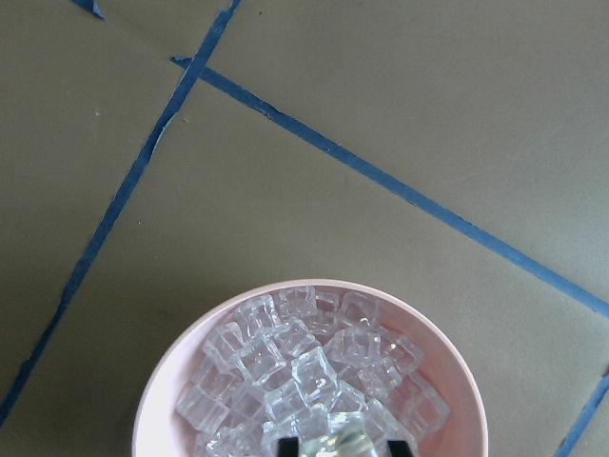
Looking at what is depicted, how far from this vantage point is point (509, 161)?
1.115 ft

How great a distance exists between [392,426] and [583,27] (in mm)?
327

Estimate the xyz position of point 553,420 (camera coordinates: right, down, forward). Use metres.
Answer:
(0.202, 0.157, 0.357)

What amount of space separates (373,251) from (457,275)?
0.069 meters

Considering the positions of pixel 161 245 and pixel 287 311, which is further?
pixel 161 245

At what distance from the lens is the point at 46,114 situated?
0.325 m

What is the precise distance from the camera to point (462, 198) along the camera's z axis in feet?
1.118

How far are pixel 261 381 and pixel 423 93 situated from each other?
9.39 inches

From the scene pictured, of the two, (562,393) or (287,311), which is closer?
(287,311)

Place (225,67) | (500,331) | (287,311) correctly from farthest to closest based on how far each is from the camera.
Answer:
(500,331) → (225,67) → (287,311)

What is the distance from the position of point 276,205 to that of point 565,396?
281 millimetres

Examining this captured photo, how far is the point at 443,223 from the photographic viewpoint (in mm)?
342

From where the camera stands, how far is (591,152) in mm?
342

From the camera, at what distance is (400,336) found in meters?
0.290

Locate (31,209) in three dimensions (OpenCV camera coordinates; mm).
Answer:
(-205, -13, 329)

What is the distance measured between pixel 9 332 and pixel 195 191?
179mm

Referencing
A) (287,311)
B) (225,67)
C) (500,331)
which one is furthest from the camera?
(500,331)

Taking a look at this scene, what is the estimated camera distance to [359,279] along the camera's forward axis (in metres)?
0.342

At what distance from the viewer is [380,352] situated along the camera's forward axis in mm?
290

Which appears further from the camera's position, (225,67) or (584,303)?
(584,303)

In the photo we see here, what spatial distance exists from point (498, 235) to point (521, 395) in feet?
0.433

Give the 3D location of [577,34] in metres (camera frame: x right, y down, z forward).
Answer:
(0.207, -0.147, 0.334)

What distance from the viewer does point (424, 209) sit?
0.340 meters
